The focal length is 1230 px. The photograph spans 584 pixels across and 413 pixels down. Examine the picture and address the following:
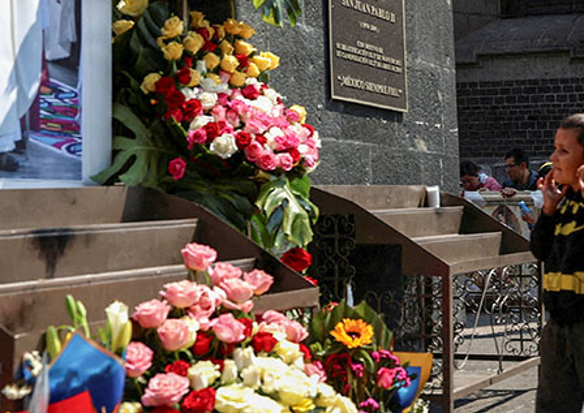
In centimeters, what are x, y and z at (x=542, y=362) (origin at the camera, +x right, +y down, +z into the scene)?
(87, 54, 441)

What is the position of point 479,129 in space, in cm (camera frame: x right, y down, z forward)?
(277, -115, 1845)

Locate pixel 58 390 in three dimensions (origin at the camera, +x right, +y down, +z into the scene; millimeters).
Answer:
(-537, 420, 2829)

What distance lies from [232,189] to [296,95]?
1.32 meters

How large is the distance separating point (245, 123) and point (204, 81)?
257 millimetres

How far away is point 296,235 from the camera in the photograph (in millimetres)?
5303

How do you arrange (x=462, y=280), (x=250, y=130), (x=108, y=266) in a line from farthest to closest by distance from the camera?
(x=462, y=280)
(x=250, y=130)
(x=108, y=266)

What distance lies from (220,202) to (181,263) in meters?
0.76

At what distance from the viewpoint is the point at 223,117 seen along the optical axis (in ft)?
16.7

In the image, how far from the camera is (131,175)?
5024 mm

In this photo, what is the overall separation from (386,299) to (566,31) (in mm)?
12049

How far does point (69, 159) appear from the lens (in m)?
4.87

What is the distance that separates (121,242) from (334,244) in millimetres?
2175

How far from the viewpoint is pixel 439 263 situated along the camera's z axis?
5.71 metres

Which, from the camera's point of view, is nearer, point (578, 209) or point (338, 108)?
point (578, 209)

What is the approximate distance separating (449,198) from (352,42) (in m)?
1.23

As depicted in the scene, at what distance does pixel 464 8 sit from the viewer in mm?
18903

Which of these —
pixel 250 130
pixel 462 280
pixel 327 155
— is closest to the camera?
pixel 250 130

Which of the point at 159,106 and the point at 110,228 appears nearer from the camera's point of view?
the point at 110,228

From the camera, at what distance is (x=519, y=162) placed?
13.8 meters

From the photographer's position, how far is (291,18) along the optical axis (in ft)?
18.6

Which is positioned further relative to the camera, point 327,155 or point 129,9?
point 327,155

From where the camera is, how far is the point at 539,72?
18.0 metres
